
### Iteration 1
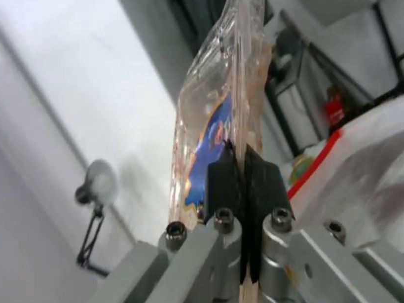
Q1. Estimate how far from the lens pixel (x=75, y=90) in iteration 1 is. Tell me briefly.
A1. 97.7 cm.


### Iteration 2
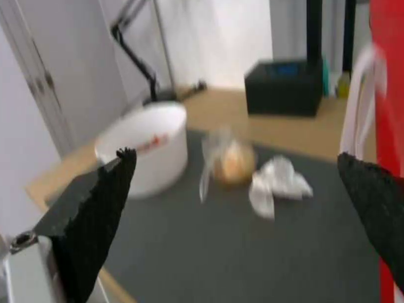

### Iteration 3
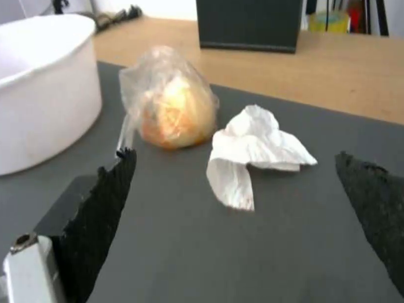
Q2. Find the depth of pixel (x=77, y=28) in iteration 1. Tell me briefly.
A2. That's 85.7 cm.


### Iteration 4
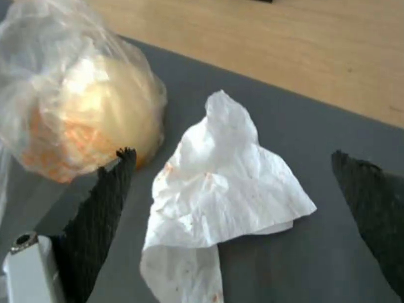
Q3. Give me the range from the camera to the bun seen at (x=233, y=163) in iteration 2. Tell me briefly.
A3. 50.4 cm, roughly.


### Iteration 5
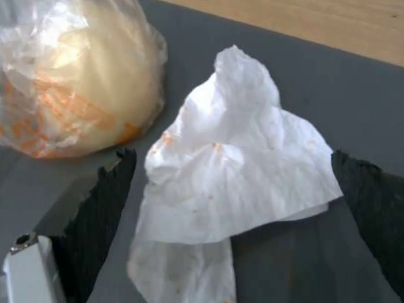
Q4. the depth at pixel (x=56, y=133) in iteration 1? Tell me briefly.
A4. I'd say 107.4 cm.

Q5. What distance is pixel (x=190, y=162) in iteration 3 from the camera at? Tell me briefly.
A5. That's 28.0 cm.

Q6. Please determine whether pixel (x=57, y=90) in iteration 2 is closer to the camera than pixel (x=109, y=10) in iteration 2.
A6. yes

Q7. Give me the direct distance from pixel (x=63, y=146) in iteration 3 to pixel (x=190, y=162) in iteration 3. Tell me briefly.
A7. My estimate is 17.2 cm.

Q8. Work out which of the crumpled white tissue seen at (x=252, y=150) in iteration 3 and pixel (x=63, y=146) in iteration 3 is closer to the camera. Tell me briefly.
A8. That would be the crumpled white tissue seen at (x=252, y=150) in iteration 3.

